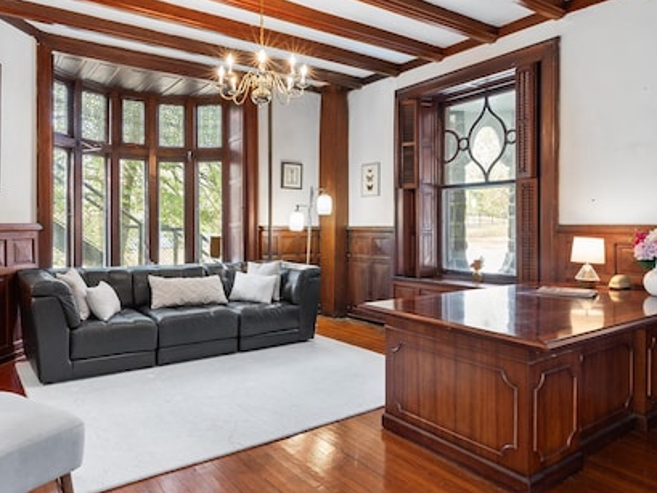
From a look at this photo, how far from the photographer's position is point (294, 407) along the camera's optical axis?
343 cm

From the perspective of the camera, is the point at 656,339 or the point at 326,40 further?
the point at 326,40

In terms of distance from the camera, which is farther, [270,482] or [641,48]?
[641,48]

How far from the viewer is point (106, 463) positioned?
8.20 feet

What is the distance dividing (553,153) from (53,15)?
462 centimetres

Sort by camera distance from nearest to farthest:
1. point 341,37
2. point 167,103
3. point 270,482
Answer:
point 270,482 < point 341,37 < point 167,103

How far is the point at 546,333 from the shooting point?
2.39 meters

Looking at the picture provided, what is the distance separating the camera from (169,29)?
4.69 metres

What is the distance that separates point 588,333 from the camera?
2.42 m

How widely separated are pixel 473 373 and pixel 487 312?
0.40 metres

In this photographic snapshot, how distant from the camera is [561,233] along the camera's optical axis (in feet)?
15.0

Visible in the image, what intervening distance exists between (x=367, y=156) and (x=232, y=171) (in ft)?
6.11

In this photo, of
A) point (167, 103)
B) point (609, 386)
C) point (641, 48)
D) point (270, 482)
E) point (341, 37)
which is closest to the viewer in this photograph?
point (270, 482)

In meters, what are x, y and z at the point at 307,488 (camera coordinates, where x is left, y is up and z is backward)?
(0.11, -1.18, -2.41)

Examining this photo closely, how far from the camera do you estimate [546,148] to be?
4.64 meters

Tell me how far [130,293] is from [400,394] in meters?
2.91

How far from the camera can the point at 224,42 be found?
5072 mm

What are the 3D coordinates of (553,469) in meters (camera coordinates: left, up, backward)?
(-1.08, -1.09, -2.58)

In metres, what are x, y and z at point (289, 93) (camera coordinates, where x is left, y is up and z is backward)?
(0.34, 1.28, -4.02)

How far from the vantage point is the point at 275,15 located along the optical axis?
413 cm

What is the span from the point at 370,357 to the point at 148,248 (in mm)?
3284

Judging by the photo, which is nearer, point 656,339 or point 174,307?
point 656,339

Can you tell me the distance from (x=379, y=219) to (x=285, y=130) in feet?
6.04
